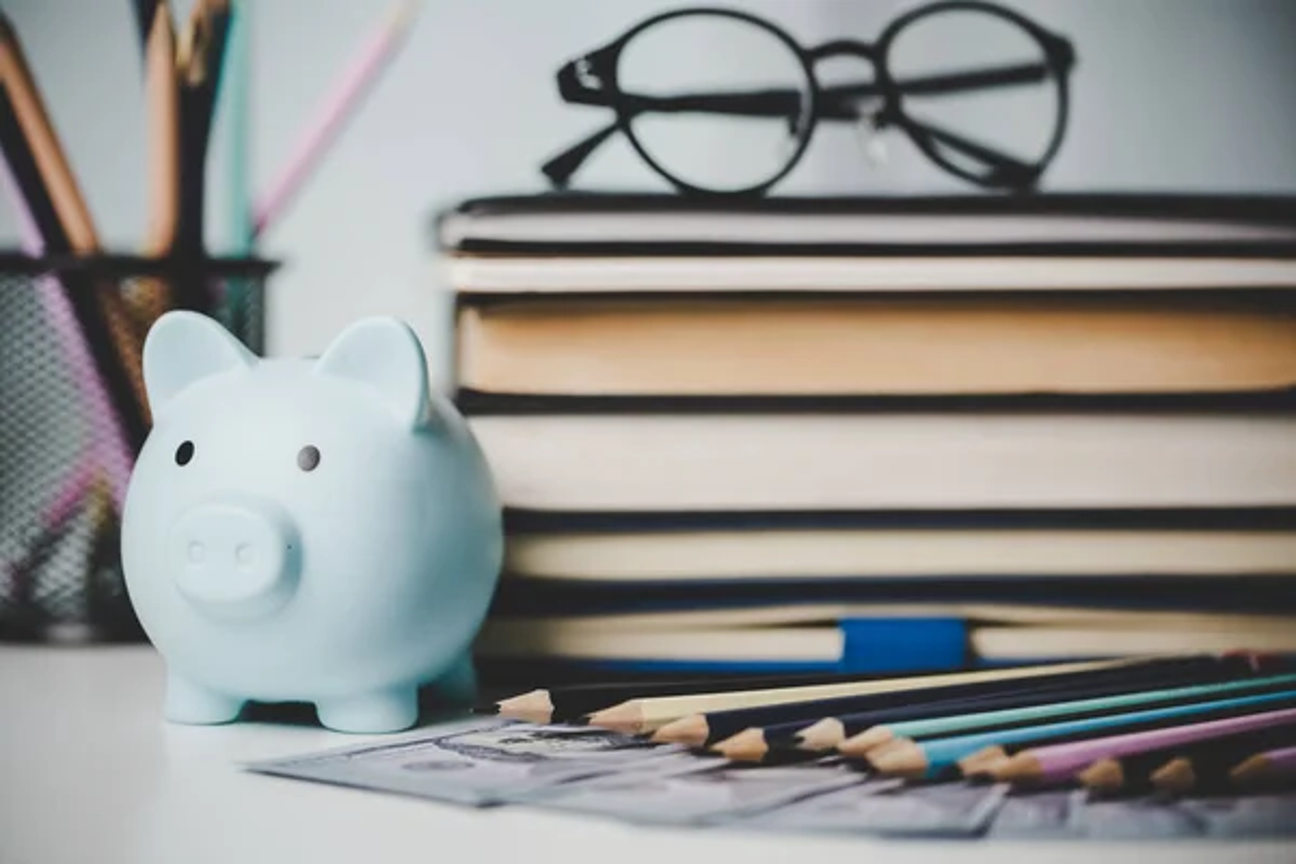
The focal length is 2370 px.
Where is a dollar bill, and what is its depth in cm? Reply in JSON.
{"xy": [474, 761], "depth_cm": 49.2}
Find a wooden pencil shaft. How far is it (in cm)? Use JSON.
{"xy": [806, 694], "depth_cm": 52.8}
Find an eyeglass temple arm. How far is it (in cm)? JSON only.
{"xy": [791, 106], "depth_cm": 68.2}
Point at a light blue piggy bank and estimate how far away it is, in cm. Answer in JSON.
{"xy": [307, 525], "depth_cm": 51.4}
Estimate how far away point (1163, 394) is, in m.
0.589
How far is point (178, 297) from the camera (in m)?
0.655
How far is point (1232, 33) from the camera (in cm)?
76.4
